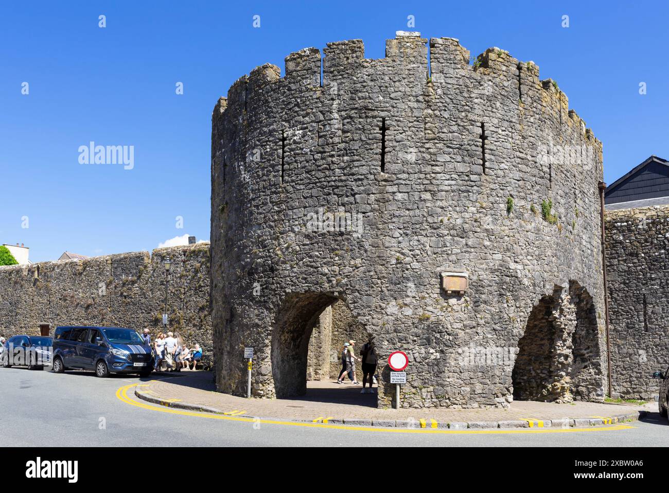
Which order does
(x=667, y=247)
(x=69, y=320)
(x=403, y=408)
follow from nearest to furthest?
(x=403, y=408) < (x=667, y=247) < (x=69, y=320)

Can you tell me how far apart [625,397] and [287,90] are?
1471cm

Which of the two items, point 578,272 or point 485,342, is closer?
point 485,342

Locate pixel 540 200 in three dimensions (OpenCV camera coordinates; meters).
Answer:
(5.04, -1.12, 14.09)

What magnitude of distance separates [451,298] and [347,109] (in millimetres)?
4920

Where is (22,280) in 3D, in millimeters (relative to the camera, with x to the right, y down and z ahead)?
(-19467, 2122, 35906)

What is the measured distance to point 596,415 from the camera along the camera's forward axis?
12305 mm

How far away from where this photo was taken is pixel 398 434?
31.8 feet

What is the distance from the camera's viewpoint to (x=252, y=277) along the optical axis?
14312 mm

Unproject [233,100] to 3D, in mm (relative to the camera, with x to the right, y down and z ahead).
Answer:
(-2743, -3971, 15672)

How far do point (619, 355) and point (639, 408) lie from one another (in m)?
4.93

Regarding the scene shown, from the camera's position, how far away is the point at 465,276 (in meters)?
12.7

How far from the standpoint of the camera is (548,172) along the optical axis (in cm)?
1457

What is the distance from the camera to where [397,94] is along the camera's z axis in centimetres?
1322

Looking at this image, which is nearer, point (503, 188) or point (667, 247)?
point (503, 188)

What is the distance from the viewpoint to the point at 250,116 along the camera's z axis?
49.0ft

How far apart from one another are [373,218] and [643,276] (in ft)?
37.4

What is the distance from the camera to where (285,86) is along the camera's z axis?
14141mm

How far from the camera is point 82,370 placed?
2189 cm

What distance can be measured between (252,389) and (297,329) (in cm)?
198

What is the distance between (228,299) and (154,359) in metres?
6.63

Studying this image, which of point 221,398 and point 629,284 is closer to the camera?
point 221,398
